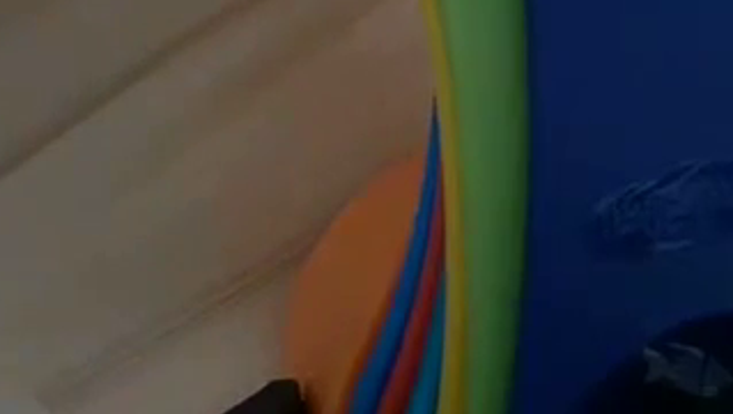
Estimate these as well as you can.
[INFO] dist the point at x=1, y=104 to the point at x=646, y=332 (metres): 0.098
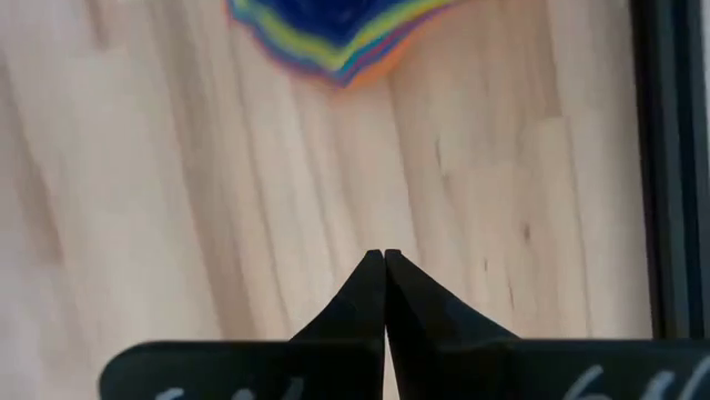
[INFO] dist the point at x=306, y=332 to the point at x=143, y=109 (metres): 0.233
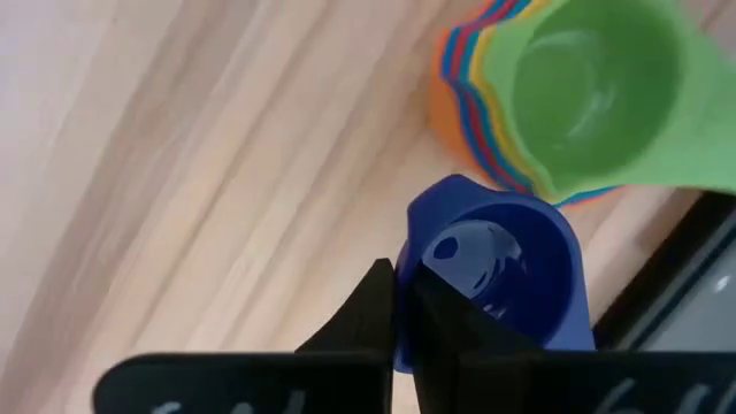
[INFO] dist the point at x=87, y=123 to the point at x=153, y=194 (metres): 0.039
